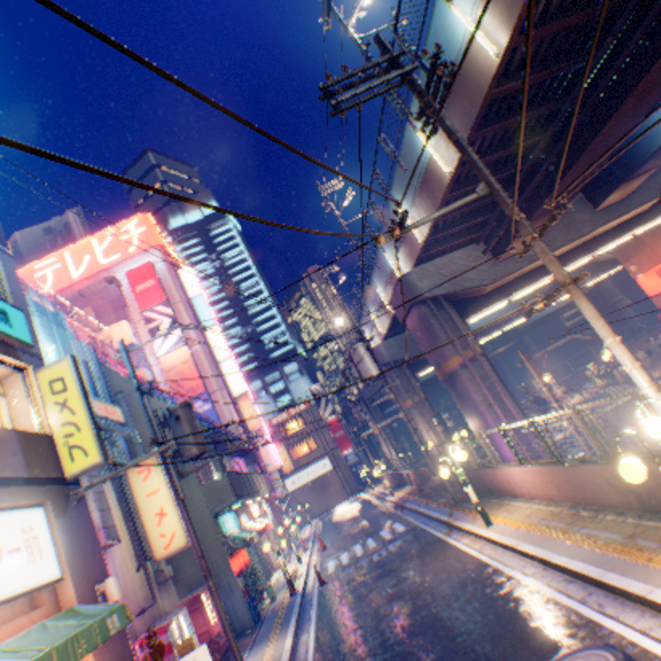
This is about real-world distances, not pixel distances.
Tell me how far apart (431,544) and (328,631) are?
5142 mm

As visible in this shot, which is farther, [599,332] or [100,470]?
[100,470]

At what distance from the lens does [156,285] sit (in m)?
46.1

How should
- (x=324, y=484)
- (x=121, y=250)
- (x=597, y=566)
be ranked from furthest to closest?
1. (x=324, y=484)
2. (x=121, y=250)
3. (x=597, y=566)

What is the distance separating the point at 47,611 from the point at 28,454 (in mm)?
2618

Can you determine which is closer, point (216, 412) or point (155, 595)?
point (155, 595)

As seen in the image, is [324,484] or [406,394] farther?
[324,484]

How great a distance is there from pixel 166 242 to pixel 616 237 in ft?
138

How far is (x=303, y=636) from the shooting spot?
55.3 feet

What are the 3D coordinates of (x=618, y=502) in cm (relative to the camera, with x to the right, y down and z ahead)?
(599, 347, 1198)

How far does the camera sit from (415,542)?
21173mm

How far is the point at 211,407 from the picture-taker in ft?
143

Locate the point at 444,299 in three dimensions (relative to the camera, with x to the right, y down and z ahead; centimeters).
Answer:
(506, -158, 2370)

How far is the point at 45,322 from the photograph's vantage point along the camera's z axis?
16.8 meters

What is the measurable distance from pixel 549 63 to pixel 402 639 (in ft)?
46.2

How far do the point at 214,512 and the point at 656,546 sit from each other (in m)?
16.7

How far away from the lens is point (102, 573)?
35.3 ft

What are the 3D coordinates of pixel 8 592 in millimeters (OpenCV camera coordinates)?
(-4795, 3798, 7930)

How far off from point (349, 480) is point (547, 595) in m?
58.7

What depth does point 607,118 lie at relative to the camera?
45.6 feet

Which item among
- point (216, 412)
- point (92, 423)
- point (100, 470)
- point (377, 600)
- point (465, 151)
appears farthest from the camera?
point (216, 412)

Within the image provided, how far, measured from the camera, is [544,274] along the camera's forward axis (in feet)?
82.1

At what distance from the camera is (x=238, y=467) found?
37396 millimetres
